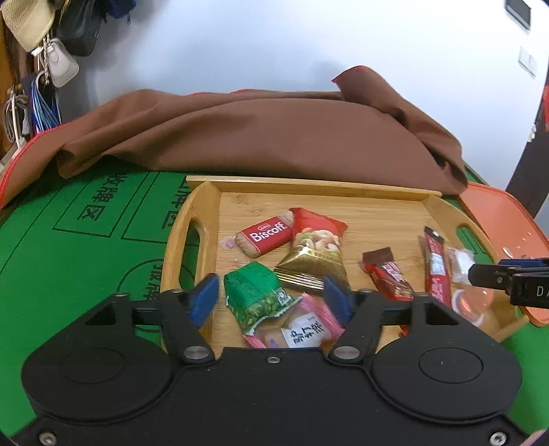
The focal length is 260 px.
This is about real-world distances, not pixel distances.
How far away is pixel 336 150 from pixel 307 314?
26.5cm

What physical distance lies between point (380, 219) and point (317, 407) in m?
0.287

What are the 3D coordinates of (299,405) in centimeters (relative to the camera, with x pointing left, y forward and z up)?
(-0.5, 4.3, -4.0)

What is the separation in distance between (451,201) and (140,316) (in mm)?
490

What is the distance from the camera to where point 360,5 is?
568 millimetres

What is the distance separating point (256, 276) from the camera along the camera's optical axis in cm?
18.6

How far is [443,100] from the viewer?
29.72 inches

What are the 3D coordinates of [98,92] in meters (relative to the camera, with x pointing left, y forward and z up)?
(0.664, 0.716, 0.473)

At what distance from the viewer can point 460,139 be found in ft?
2.803

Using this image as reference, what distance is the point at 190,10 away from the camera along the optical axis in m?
0.577

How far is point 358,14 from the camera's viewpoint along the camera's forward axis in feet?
1.937

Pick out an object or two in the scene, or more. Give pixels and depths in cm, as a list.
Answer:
- brown cloth (260, 137): 33.5 cm
- Biscoff biscuit (266, 236): 24.1 cm
- red-and-gold nut bag (314, 252): 20.1 cm
- pink wrapped snack (302, 329): 15.2 cm
- green packet (255, 294): 17.1 cm
- wooden tray (343, 187): 31.8 cm

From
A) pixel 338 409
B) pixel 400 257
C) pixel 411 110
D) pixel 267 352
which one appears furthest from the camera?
pixel 411 110

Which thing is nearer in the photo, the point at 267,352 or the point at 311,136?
the point at 267,352

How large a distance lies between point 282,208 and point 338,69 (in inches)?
26.44

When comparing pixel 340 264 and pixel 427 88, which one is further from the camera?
pixel 427 88

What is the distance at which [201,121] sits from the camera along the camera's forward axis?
31.9cm

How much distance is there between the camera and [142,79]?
714 mm
